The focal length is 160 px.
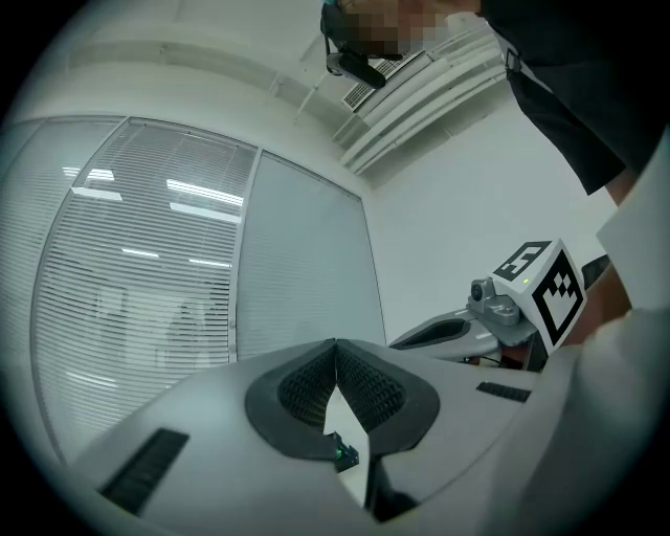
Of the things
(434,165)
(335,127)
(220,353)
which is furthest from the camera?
(335,127)

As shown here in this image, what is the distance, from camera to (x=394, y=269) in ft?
4.231

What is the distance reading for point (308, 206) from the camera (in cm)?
110.1

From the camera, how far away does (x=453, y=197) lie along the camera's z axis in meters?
1.040

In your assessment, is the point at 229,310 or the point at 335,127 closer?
the point at 229,310

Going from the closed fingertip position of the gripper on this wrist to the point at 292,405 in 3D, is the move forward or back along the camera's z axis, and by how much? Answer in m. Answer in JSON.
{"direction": "back", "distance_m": 0.048}

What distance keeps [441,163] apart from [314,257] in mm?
1414

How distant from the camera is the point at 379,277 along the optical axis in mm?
1358

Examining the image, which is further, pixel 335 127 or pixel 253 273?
pixel 335 127

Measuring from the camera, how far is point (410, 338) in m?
0.150

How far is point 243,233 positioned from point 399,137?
162.4cm

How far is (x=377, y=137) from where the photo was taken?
1340mm

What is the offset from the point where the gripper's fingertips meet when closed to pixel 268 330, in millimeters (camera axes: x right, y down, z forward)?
(-331, 255, 600)

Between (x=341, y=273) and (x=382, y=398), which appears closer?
(x=382, y=398)

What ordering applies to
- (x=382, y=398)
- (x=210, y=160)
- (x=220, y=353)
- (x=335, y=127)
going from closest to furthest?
(x=382, y=398), (x=220, y=353), (x=210, y=160), (x=335, y=127)

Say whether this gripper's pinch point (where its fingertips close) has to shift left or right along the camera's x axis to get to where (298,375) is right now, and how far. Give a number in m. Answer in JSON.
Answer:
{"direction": "left", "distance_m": 0.026}

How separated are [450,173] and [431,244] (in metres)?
0.683

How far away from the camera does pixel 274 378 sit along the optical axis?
6.1 centimetres

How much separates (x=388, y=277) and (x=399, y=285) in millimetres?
112

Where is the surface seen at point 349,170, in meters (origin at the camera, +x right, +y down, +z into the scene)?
(0.162, -1.092, 1.606)

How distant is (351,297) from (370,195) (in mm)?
1190

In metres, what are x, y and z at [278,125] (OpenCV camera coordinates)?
(-0.543, -1.392, 1.187)

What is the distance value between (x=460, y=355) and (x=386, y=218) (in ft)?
4.893

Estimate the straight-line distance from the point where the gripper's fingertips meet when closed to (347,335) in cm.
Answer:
95.8

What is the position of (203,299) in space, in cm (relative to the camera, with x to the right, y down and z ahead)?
(-57.3, 14.3, 56.9)

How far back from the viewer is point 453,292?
95.5cm

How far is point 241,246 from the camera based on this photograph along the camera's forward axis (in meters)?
0.741
